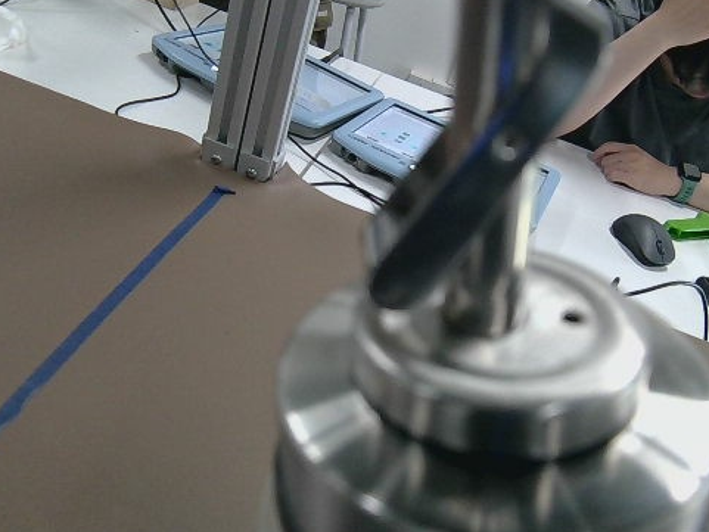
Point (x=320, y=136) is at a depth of 38 inches.
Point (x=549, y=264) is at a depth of 6 inches.
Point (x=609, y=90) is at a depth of 42 inches.
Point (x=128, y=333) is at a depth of 17 inches.
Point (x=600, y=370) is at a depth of 5 inches.
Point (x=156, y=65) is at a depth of 39 inches.
